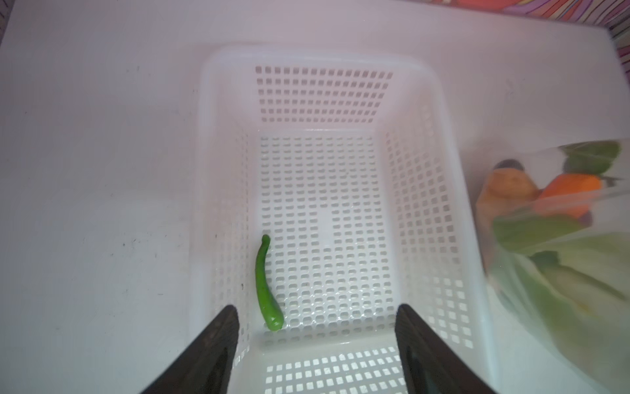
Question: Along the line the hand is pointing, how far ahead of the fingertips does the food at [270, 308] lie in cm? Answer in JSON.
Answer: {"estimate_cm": 11.1}

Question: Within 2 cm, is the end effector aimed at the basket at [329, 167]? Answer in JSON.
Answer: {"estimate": false}

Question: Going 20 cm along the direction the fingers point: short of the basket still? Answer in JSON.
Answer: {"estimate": true}

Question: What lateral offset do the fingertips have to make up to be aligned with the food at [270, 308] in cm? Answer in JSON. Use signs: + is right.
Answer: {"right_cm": -5.2}

